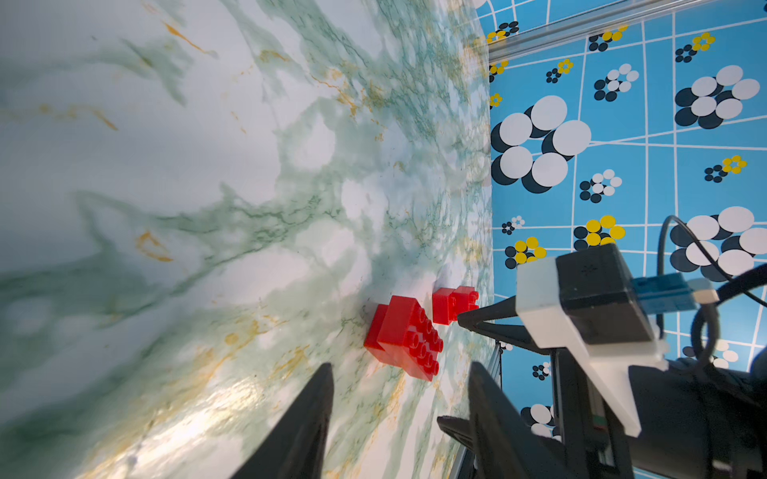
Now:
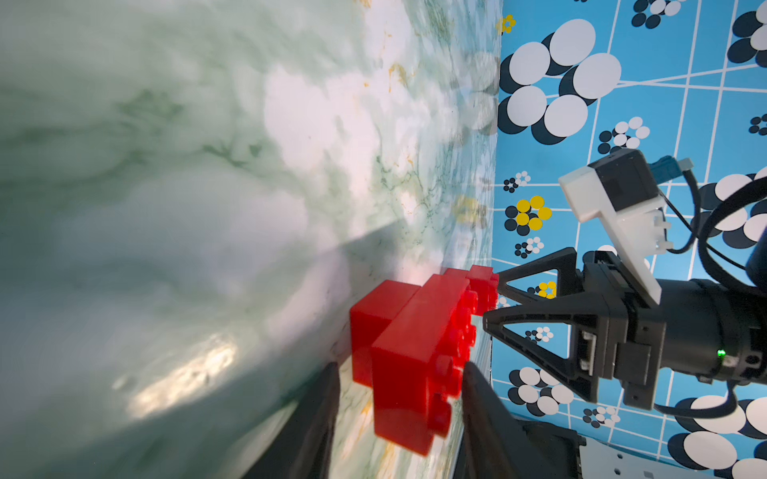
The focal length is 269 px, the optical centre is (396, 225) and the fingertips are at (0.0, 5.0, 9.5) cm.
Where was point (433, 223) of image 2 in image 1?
[426, 252]
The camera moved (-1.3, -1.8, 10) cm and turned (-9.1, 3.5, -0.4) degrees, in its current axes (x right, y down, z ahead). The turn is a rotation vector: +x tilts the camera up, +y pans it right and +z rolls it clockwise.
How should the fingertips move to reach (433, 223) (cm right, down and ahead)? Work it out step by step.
Match in image 1: (426, 252)
Lens distortion: small
Corrected for the turn = (426, 252) rotated by (9.1, -3.5, 0.4) degrees = (409, 209)
Shift in x = 409 - 433 = -24 px
Pixels from centre = 409 - 396 = 13 px
Depth = (focal length * move right - pixels from centre * move ahead) / shift = (269 * (-1.3) - 13 * 10) / (-24) = (-349.7 - 130) / (-24) = -479.7 / (-24) = 20.0 cm
Right of the camera = (x - centre x) * depth / focal length = (433 - 396) * 20.0 / 269 = 2.8 cm
Down from the camera = (y - centre y) * depth / focal length = (223 - 225) * 20.0 / 269 = -0.1 cm
Offset = (right, down, depth) - fingertips = (2.8, -0.1, 20.0) - (0.0, 5.0, 9.5) = (2.8, -5.1, 10.5) cm
Would closing now pinch that exact spot? no
